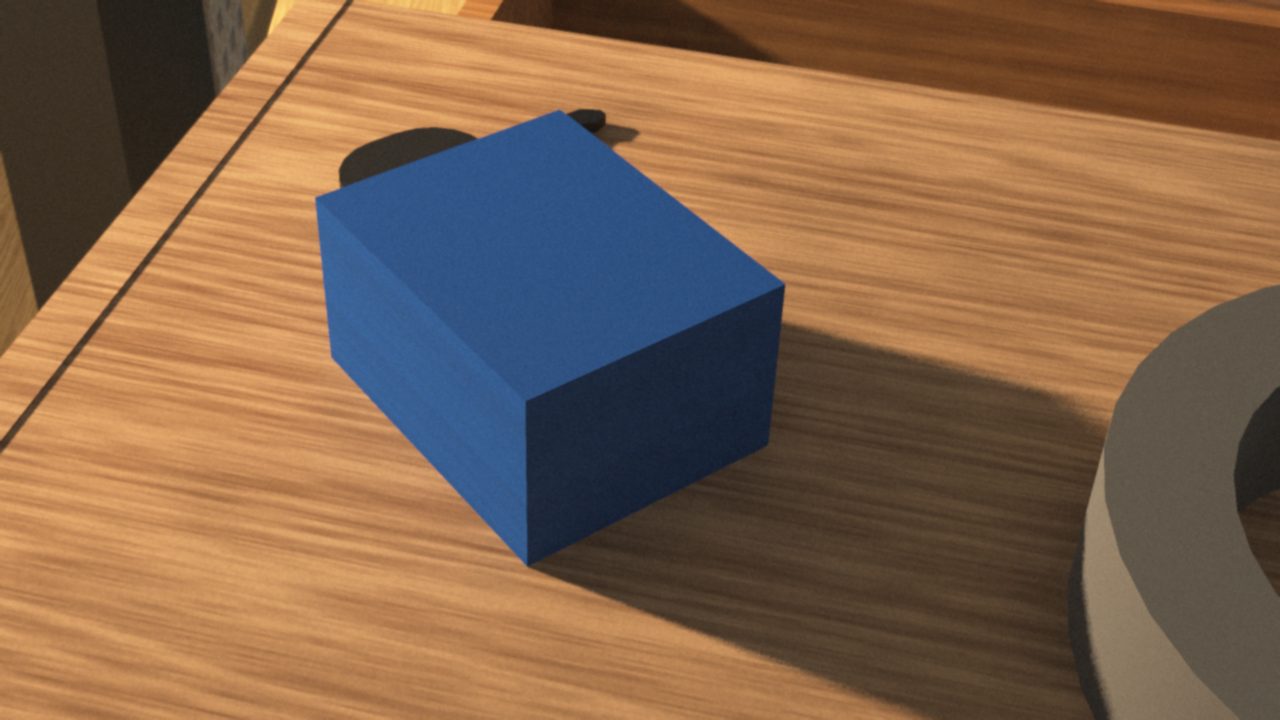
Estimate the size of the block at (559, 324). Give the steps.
Physical span ≈ 6.0 cm
Opposite edges: (468, 142), (650, 504)
Span in pixels = sqrt((650 - 468)^2 + (504 - 142)^2) = 405 px
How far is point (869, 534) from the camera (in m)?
0.24
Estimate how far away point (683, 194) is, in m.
0.30
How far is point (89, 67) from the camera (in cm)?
162.7
